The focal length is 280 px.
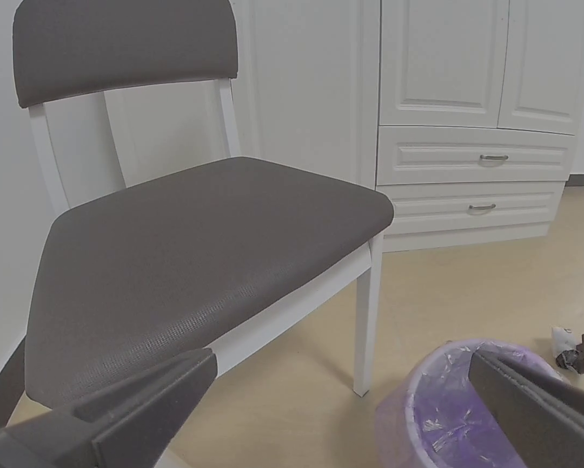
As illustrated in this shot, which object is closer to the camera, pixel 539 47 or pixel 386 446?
pixel 386 446

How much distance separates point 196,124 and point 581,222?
1.707m

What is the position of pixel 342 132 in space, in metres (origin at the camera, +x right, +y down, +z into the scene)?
(0.136, -0.281, 0.740)

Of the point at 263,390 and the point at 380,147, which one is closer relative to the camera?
the point at 263,390

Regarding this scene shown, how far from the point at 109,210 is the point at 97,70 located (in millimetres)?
218

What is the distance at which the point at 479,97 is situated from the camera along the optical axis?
2.127 ft

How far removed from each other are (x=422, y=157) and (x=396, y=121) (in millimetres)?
142

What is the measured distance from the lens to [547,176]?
2.436 feet

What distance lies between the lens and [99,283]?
0.220 meters

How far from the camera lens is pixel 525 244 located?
870 mm

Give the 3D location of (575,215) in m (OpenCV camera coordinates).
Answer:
(1.434, -0.073, 0.983)

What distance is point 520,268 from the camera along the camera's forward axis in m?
0.763

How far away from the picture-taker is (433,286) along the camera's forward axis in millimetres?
775

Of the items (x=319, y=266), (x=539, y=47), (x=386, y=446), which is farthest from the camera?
(x=539, y=47)

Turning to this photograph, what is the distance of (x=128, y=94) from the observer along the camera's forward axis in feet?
2.302

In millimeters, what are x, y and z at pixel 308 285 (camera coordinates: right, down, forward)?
(16, 51, 280)

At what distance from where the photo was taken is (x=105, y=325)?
6.97 inches

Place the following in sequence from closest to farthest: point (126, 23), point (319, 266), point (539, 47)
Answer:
point (319, 266), point (126, 23), point (539, 47)

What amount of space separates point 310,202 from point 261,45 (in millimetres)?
551

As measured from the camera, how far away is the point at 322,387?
55.8 centimetres

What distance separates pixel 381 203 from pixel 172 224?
236mm

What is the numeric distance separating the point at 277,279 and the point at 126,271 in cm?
13.6

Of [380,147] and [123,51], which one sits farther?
[380,147]
